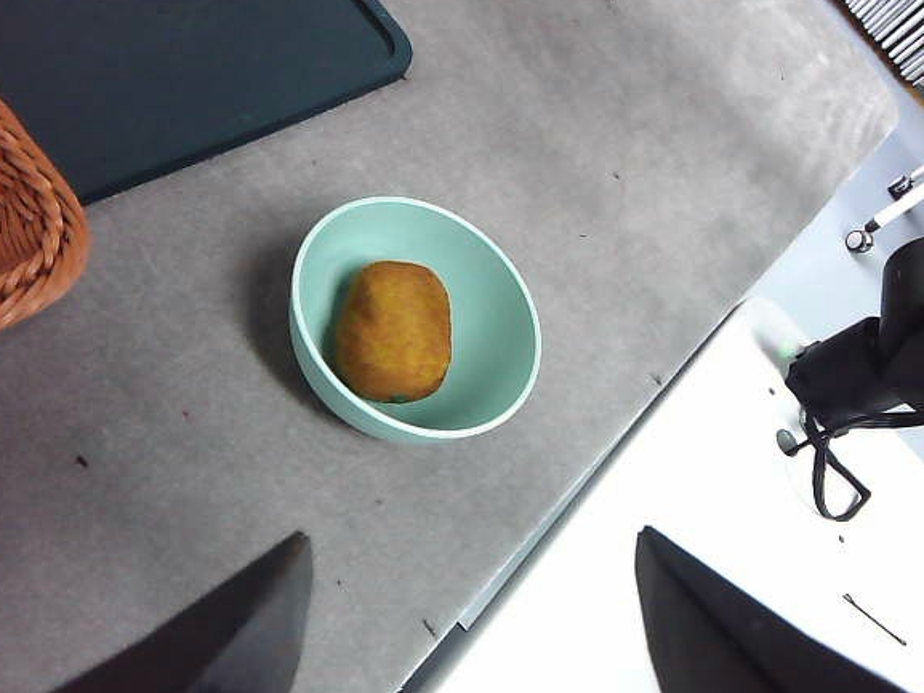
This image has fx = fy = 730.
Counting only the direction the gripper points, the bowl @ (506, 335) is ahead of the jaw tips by 9.6 in.
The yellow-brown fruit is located 8.3 in from the end effector's fingertips.
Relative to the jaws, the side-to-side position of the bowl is 0.6 in to the right.
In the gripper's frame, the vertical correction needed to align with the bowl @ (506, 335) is 1.5 in down.
